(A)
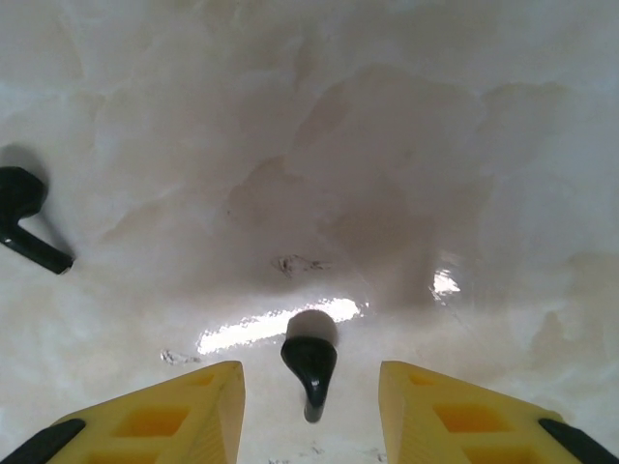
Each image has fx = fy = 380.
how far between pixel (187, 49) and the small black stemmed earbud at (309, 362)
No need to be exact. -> 87 mm
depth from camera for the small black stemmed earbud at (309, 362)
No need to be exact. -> 105 mm
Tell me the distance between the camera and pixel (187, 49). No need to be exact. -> 93 mm
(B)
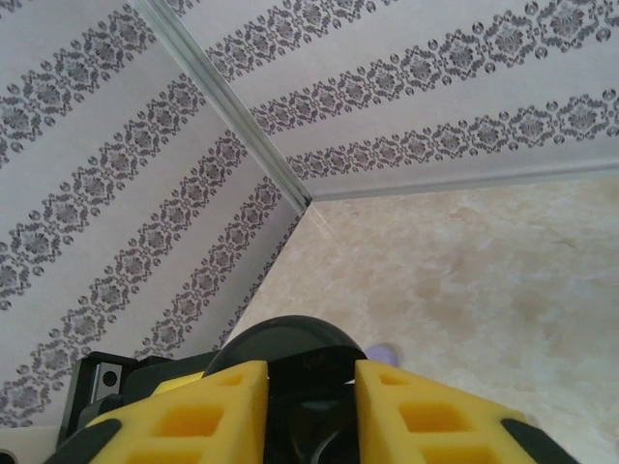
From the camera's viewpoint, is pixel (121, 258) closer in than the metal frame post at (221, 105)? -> yep
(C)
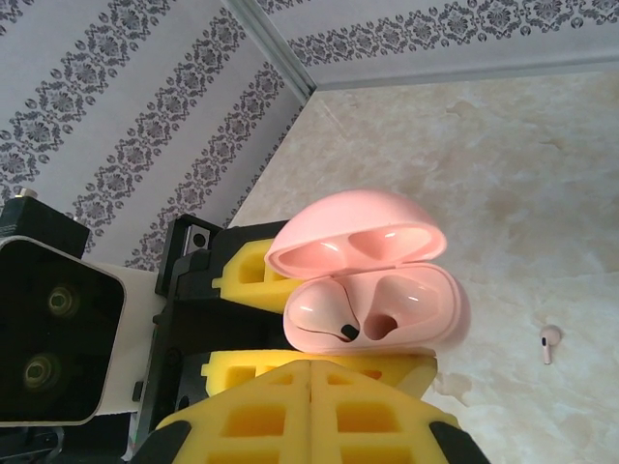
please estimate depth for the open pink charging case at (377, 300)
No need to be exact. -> 97 mm
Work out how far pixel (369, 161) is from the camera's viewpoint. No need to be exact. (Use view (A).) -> 98 mm
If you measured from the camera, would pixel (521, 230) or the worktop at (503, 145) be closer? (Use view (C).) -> pixel (521, 230)
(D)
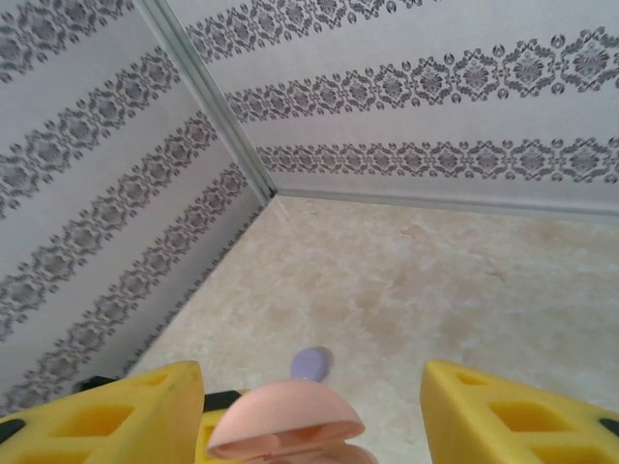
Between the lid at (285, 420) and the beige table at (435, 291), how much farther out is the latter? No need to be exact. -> 422 mm
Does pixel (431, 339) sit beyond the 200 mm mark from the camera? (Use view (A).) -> nope
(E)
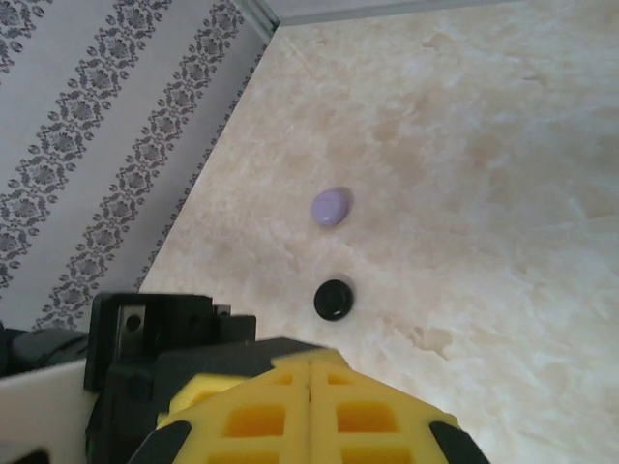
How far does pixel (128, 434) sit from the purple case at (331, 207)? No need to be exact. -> 397 mm
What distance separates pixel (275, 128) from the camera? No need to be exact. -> 643 mm
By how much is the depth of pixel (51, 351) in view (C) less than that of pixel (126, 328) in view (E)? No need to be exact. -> 40 mm
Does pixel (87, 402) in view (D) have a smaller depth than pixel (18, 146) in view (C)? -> yep
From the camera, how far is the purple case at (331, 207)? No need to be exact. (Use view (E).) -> 491 mm
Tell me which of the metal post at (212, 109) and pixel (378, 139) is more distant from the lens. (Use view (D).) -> the metal post at (212, 109)
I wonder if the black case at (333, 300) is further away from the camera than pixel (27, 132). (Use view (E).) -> nope
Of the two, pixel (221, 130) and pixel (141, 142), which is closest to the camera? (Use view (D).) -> pixel (141, 142)
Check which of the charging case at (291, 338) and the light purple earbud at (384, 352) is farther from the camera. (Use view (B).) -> the light purple earbud
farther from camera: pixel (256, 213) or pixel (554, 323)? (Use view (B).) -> pixel (256, 213)
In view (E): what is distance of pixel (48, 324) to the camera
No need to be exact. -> 662 mm
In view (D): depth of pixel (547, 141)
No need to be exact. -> 495 mm
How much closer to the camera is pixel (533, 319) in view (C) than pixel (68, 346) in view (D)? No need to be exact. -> 274 mm
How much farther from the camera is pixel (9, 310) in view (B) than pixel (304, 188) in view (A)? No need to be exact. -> 431 mm
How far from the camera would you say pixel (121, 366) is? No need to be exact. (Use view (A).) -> 127 mm
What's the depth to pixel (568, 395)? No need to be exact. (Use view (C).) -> 329 mm
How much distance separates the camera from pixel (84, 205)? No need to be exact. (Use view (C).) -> 647 mm
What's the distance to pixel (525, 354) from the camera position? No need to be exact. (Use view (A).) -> 111 mm
